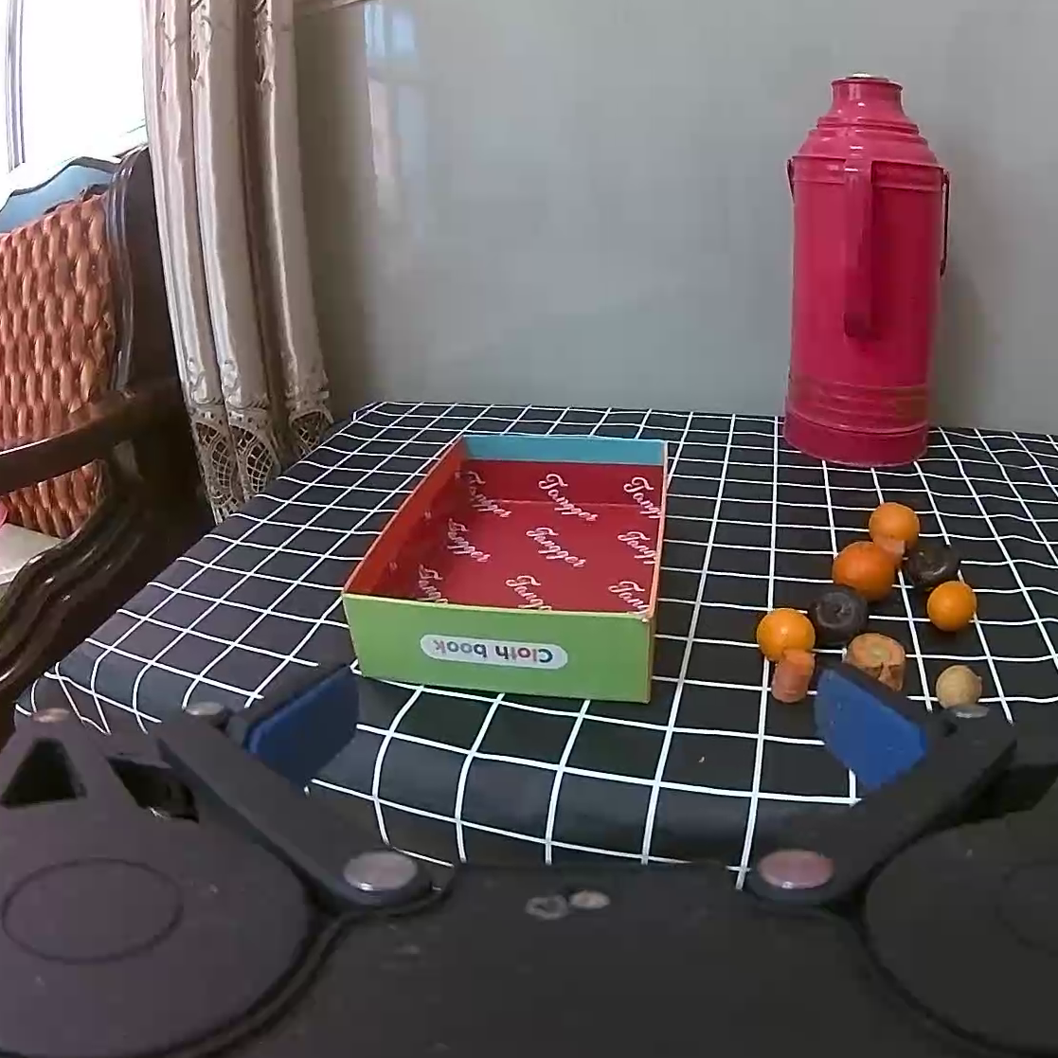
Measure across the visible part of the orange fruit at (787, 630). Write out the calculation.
Real size ≈ 3.1 cm
Edges: (757, 641), (811, 623)
Size in pixels = √((811 − 757)² + (641 − 623)²) = 57 px
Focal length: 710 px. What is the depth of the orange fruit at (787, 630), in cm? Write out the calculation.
Depth = focal length × real size / size in pixels = 710 × 3.1 / 57 = 38.6 cm
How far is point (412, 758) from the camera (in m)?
0.33
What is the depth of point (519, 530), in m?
0.52
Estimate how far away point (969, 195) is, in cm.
61.8
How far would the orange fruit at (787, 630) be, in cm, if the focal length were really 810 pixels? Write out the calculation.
Depth = focal length × real size / size in pixels = 810 × 3.1 / 57 = 44.1 cm
